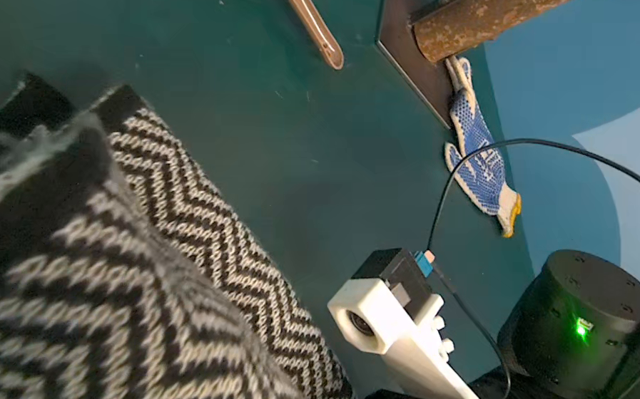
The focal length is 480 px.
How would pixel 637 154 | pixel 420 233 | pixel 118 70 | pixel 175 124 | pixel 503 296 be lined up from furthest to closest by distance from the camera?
pixel 637 154 → pixel 503 296 → pixel 420 233 → pixel 175 124 → pixel 118 70

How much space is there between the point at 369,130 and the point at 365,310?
0.612ft

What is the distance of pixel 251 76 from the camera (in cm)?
30.1

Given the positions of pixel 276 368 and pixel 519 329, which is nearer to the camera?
pixel 276 368

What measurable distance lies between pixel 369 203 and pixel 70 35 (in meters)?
0.24

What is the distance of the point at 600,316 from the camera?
10.07 inches

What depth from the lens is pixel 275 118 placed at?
31.2 centimetres

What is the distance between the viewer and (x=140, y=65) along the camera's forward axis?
0.24 m

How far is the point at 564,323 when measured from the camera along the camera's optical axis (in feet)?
0.87

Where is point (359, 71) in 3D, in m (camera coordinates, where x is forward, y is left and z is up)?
(0.397, -0.033, 0.102)

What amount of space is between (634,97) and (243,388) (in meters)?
0.66

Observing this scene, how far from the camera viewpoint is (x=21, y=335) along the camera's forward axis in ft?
0.37

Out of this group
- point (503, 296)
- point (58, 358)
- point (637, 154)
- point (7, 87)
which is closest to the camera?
point (58, 358)

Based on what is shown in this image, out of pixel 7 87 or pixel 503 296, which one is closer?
pixel 7 87

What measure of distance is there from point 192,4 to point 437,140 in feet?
0.97

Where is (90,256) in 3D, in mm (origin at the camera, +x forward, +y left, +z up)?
(116, 55, -12)

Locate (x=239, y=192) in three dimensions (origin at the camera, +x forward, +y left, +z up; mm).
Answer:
(282, 48, 5)

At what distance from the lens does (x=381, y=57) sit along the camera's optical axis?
1.409ft

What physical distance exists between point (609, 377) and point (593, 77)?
494mm

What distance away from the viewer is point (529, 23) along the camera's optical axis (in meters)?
0.67

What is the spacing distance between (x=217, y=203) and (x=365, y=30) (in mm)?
250

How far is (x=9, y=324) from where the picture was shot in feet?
0.36
